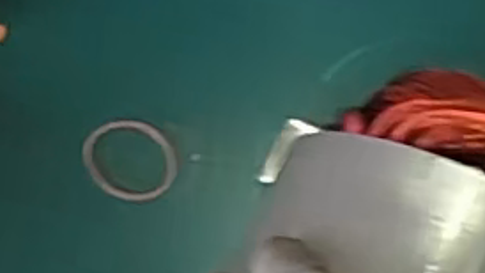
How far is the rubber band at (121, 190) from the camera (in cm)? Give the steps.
Endpoints: (82, 161), (178, 161)
Actual size ≈ 5.2 cm
Apparent size = 178 − 82 = 96 px
Focal length ≈ 1000 px
Distance from the camera = focal length × actual size ÷ apparent size = 1000 × 5.2 ÷ 96 = 54.2 cm
